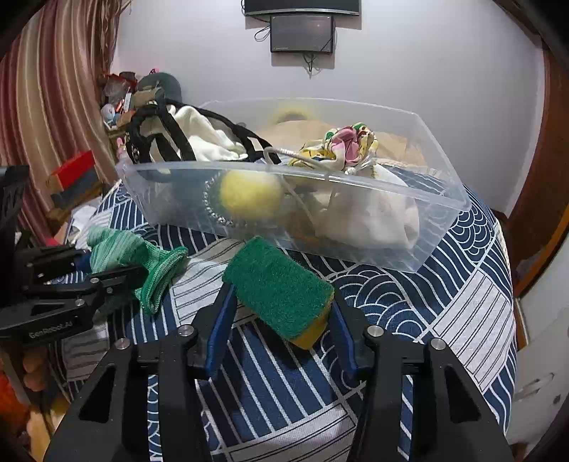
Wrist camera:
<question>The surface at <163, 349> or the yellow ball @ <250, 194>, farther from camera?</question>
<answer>the yellow ball @ <250, 194></answer>
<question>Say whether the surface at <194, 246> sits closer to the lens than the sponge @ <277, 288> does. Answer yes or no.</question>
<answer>no</answer>
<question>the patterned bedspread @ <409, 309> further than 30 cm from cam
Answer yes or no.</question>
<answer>no</answer>
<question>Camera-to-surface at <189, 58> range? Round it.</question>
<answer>approx. 116 cm</answer>
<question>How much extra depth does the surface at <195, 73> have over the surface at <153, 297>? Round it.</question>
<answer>approx. 111 cm</answer>
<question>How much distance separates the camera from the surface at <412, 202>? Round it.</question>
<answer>approx. 10 cm</answer>
